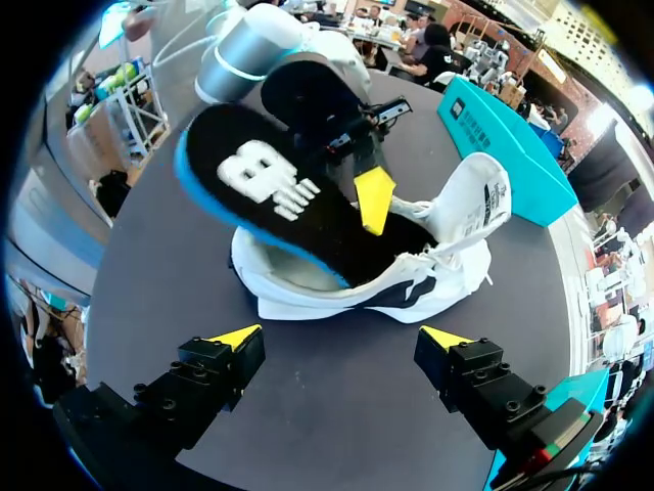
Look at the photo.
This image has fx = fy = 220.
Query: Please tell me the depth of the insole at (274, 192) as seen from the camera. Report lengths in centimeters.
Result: 9.0 cm.
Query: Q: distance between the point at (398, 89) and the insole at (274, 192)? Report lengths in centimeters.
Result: 68.0 cm.
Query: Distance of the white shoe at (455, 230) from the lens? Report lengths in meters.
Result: 0.160 m.
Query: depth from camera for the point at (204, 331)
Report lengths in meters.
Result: 0.185 m.
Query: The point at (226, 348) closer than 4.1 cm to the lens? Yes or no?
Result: No.
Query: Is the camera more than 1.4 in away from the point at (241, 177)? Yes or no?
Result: Yes.
